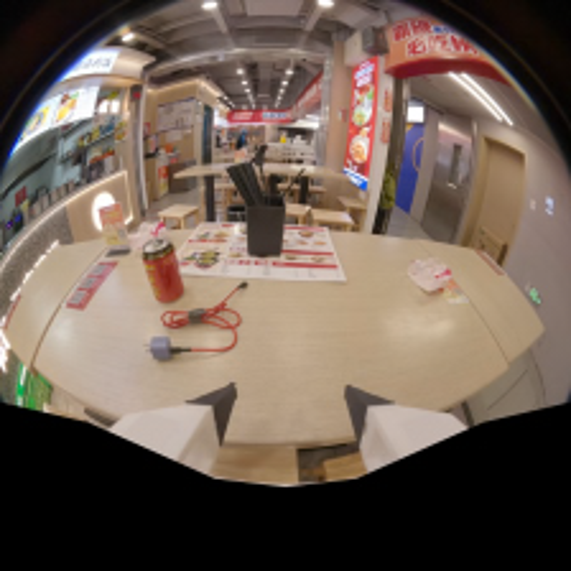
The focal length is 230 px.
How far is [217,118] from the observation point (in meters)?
4.857

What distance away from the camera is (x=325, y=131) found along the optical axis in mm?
2328

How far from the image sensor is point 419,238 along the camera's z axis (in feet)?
9.706

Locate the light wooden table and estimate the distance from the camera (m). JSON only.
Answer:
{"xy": [383, 337], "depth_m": 0.349}

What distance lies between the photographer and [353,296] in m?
0.432

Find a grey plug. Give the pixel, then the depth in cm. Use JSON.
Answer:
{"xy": [161, 347], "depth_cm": 27.4}

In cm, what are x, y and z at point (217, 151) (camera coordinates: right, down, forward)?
(-202.2, -405.4, 554.5)

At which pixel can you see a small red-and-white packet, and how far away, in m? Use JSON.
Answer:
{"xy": [429, 274], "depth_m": 0.475}

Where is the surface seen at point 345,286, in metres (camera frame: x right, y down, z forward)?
(0.125, -0.001, 0.456)

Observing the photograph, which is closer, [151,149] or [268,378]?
[268,378]

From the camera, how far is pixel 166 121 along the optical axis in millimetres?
3304

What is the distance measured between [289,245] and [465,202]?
10.857 feet

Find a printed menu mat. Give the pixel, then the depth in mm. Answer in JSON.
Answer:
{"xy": [304, 263], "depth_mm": 514}

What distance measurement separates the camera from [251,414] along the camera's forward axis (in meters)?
0.239

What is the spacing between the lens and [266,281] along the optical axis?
451 mm

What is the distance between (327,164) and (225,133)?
5.091m

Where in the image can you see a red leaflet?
(93, 284)

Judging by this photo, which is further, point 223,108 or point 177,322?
point 223,108

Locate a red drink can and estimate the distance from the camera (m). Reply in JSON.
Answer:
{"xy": [161, 271], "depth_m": 0.338}

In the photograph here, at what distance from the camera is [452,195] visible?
98.00 inches

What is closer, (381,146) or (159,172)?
(381,146)

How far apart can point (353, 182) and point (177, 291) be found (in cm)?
240.9

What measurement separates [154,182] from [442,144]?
5.195 meters
